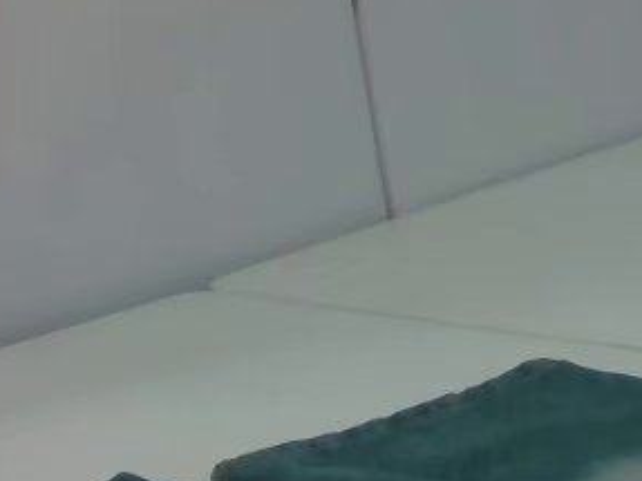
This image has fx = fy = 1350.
[INFO] pixel <363, 110> to the back wall seen at <104, 59> straight line: 22.3 centimetres
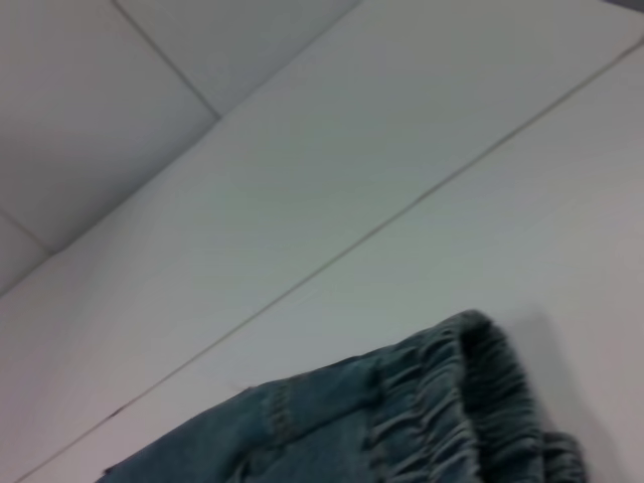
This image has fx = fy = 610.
[INFO] pixel <82, 282> to the ruched waist seen at <473, 403> straight line: 70.4 centimetres
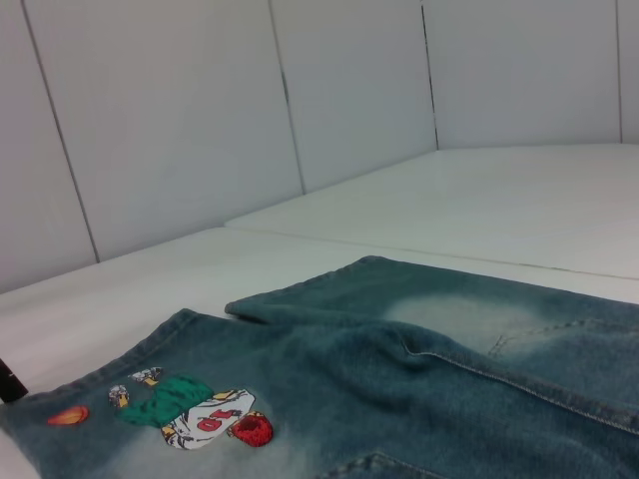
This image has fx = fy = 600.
[INFO] the shorts seen at <400, 379> to pixel <247, 83> straight line: 76.2 centimetres
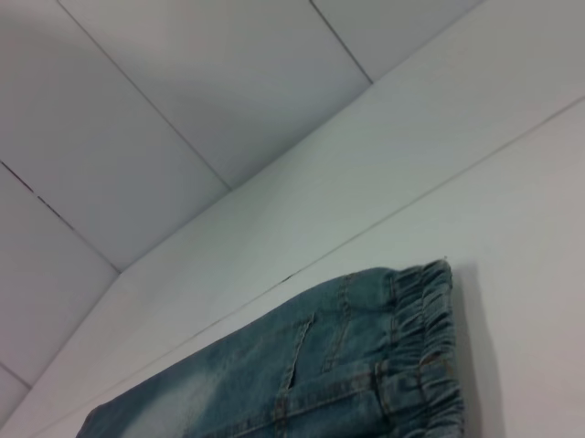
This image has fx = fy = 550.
[INFO] the pale wall seen at <184, 109> to pixel <422, 22> straight line: 49.4 centimetres
